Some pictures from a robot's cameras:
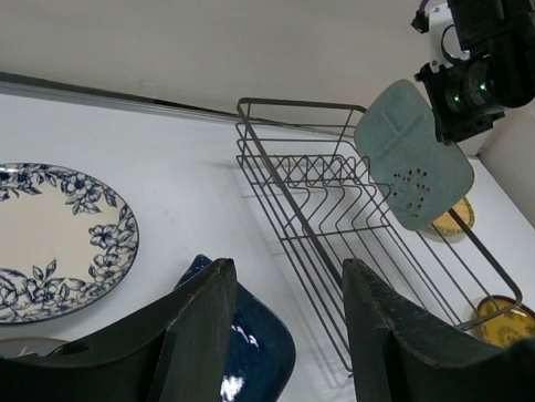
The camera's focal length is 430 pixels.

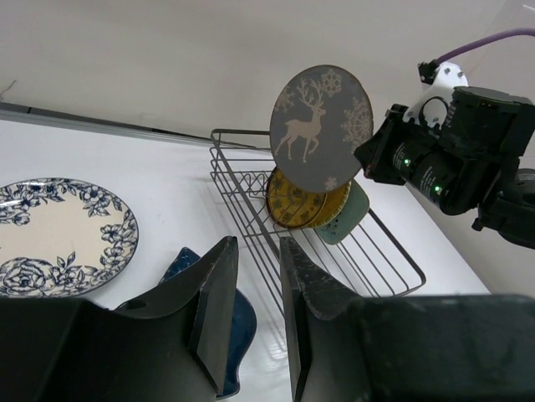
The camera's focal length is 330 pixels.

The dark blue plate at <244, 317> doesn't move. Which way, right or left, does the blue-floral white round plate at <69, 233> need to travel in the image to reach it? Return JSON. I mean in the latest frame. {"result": "right"}
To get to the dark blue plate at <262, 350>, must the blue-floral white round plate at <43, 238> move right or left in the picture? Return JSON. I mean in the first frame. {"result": "right"}
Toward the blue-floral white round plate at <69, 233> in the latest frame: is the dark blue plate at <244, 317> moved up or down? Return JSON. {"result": "up"}
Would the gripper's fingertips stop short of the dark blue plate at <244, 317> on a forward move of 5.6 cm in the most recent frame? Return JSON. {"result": true}
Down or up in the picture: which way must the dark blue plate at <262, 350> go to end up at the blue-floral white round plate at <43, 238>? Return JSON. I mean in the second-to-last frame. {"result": "up"}
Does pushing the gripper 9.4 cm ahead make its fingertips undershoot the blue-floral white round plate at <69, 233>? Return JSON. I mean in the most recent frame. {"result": true}
